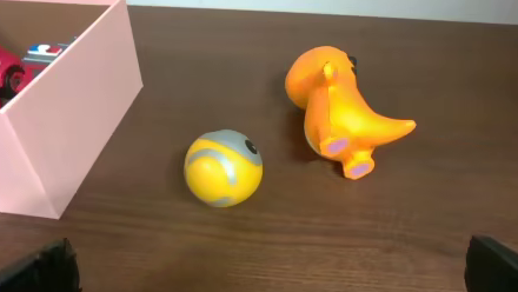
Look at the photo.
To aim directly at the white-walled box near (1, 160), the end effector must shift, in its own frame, down.
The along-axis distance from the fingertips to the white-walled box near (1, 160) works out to 140mm.
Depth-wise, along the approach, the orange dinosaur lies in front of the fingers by 191mm.
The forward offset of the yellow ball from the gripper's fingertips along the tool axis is 154mm.
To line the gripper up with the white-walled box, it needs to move 170mm to the left.
